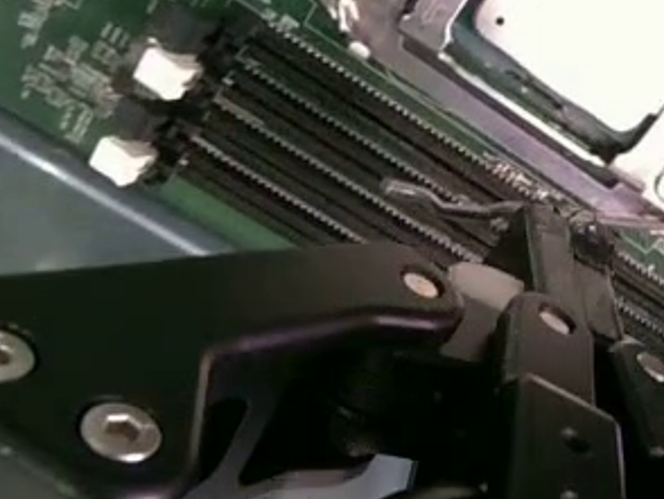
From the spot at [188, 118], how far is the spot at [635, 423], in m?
0.109
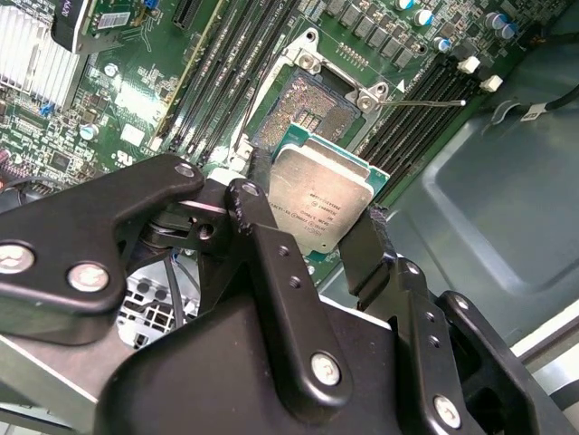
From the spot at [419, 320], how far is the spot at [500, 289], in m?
0.098
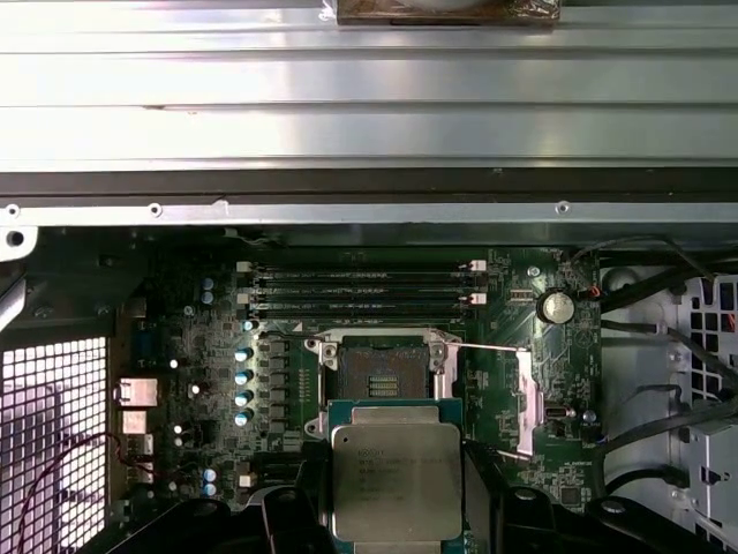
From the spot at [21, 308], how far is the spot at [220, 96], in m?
0.207
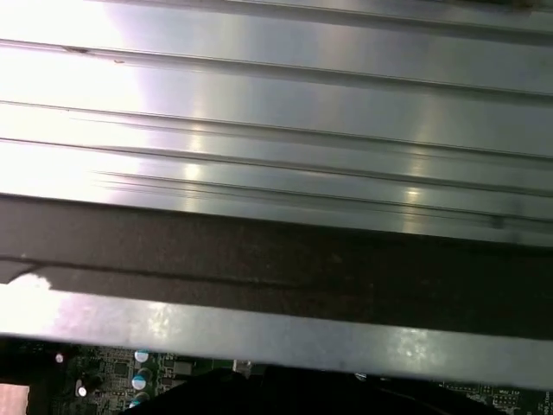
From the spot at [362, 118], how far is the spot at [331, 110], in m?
0.021
